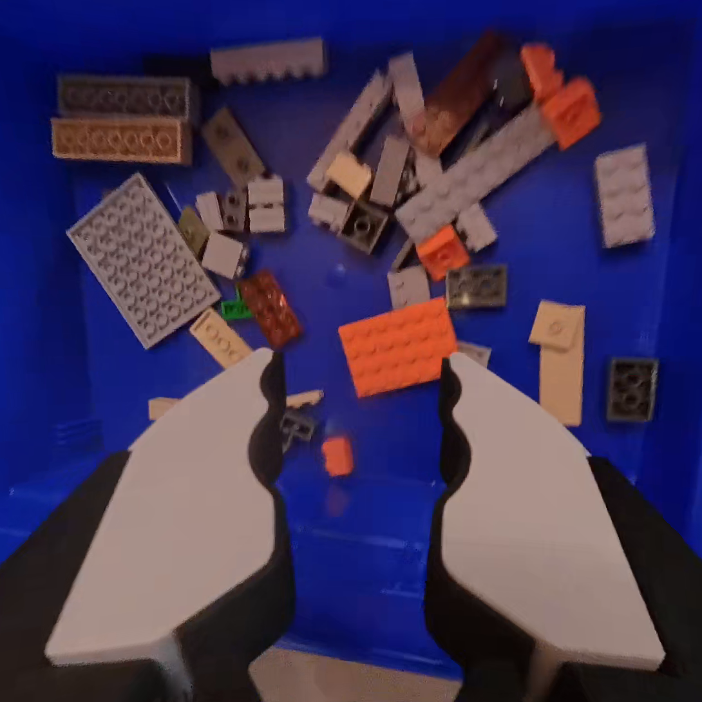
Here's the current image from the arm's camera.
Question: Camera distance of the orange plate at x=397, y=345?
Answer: Depth: 22.1 centimetres.

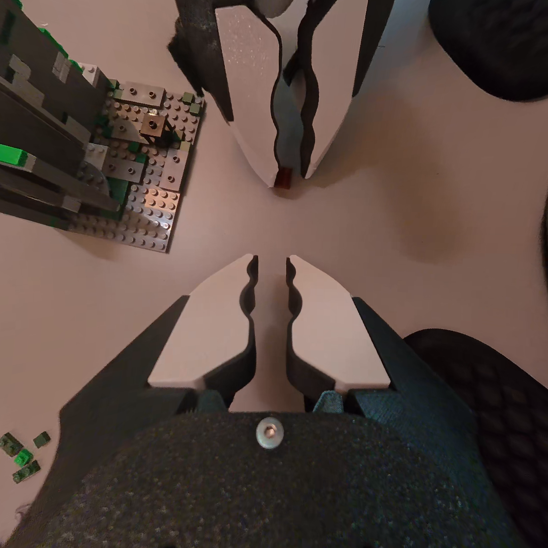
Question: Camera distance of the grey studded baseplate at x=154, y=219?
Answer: Depth: 17.9 centimetres.

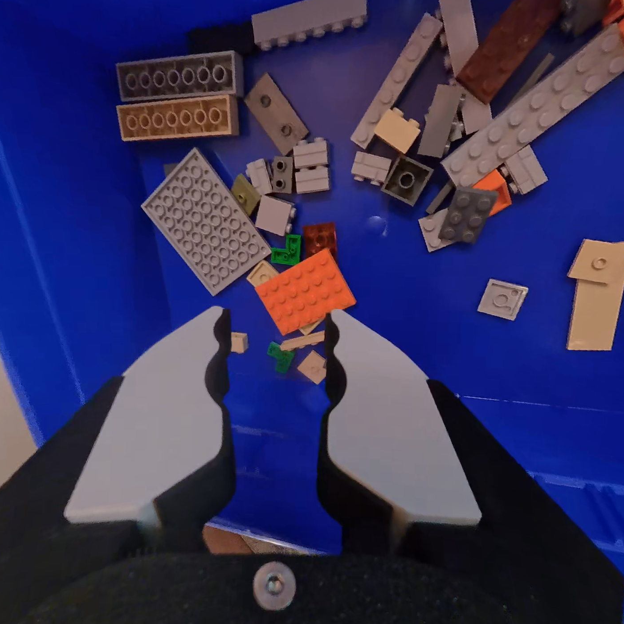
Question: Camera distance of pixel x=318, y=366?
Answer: Depth: 21.4 centimetres.

